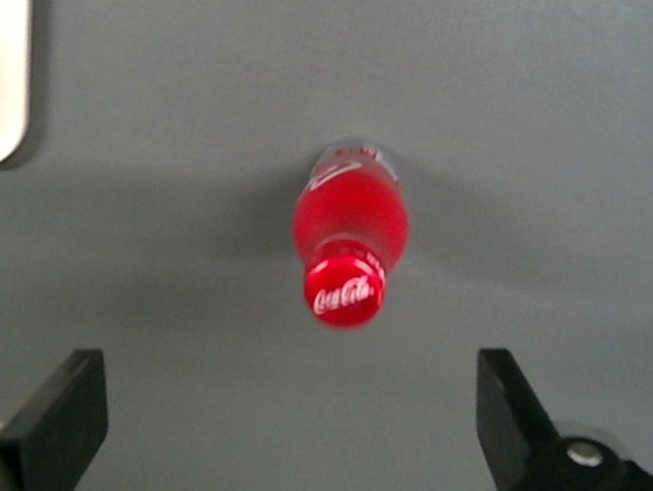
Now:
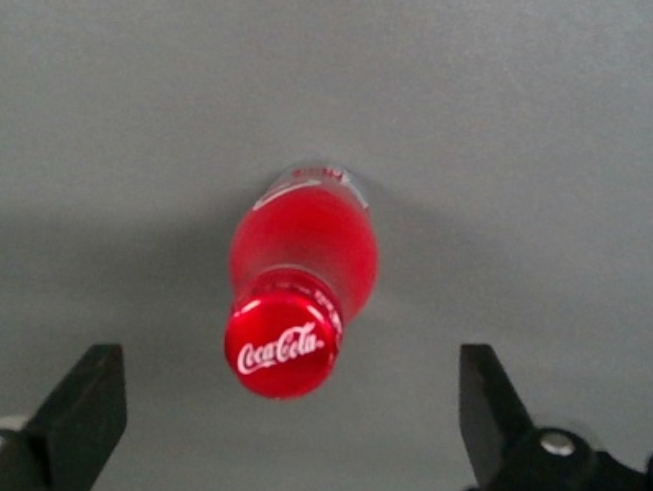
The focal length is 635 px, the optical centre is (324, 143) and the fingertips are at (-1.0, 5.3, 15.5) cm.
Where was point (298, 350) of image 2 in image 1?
[356, 295]
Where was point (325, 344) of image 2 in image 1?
[375, 291]
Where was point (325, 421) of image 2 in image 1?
[363, 353]
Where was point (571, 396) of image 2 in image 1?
[571, 334]
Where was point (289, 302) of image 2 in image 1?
[349, 263]
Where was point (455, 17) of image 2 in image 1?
[470, 14]
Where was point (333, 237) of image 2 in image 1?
[376, 211]
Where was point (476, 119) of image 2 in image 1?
[489, 102]
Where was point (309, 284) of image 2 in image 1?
[362, 249]
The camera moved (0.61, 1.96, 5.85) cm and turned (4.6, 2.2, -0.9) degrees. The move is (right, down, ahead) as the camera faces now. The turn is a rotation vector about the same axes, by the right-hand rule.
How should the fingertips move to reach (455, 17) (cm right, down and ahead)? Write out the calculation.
Same point in image 1: (470, 14)
Lens distortion: small
Without the rotation = (470, 14) rotated by (-4.6, -2.2, 0.9) degrees = (444, 69)
Disparity in y = 69 - 17 = 52 px
Pixels from centre = 69 - 143 = -74 px
Depth = (focal length × move down - pixels from centre × move ahead) / disparity = (635 × 1.96 - (-74) × 5.85) / 52 = (1244.6 - (-432.9)) / 52 = 1677.5 / 52 = 32.3 cm
Right of the camera = (x - centre x) × depth / focal length = (455 - 324) × 32.3 / 635 = 6.7 cm
Down from the camera = (y - centre y) × depth / focal length = (17 - 143) × 32.3 / 635 = -6.4 cm
Offset = (right, down, depth) - fingertips = (6.7, -6.4, 32.3) - (-1.0, 5.3, 15.5) = (7.7, -11.7, 16.8) cm
If I closed now, would that point be between the fingertips? no
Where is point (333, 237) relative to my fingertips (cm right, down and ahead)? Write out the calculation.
Same point in image 1: (376, 211)
Lens distortion: small
Without the rotation = (376, 211) rotated by (-4.6, -2.2, 0.9) degrees = (350, 264)
Disparity in y = 264 - 237 = 27 px
Pixels from centre = 264 - 143 = 121 px
Depth = (focal length × move down - pixels from centre × move ahead) / disparity = (635 × 1.96 - 121 × 5.85) / 27 = (1244.6 - 707.85) / 27 = 536.75 / 27 = 19.9 cm
Right of the camera = (x - centre x) × depth / focal length = (333 - 324) × 19.9 / 635 = 0.3 cm
Down from the camera = (y - centre y) × depth / focal length = (237 - 143) × 19.9 / 635 = 2.9 cm
Offset = (right, down, depth) - fingertips = (0.3, 2.9, 19.9) - (-1.0, 5.3, 15.5) = (1.3, -2.4, 4.4) cm
If I closed now, would that point be between the fingertips? no
